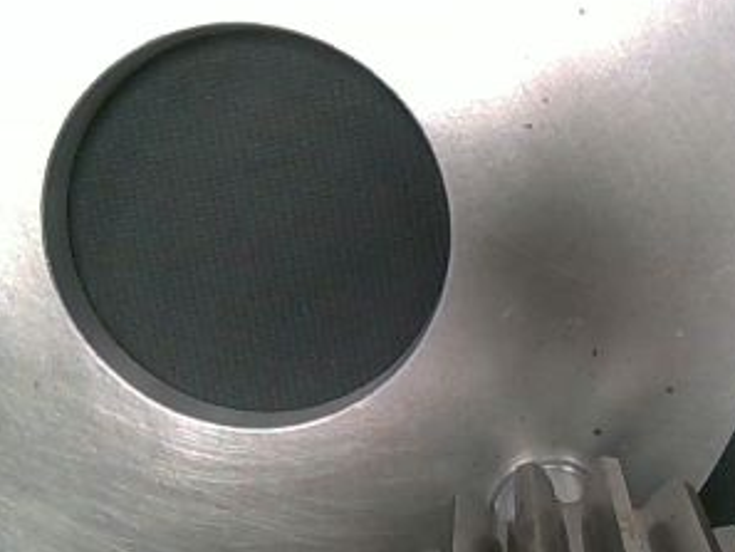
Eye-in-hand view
Query: Camera distance of point <171, 313>? Use m.
Result: roughly 0.132m
Query: please estimate depth for the round silver disc located at <617, 134>
Use m.
Result: roughly 0.118m
Query: Along the viewing direction, how far away is point <199, 206>? Use m.
Result: roughly 0.129m
Query: Find the real distance, not the image one, between point <211, 370> and the round silver disc located at <617, 134>. Use m.
Result: roughly 0.062m
Query: Guess how far point <243, 68> is from the lens. Use m.
Result: roughly 0.125m
Query: the depth at point <38, 303>? Use m.
Result: roughly 0.128m
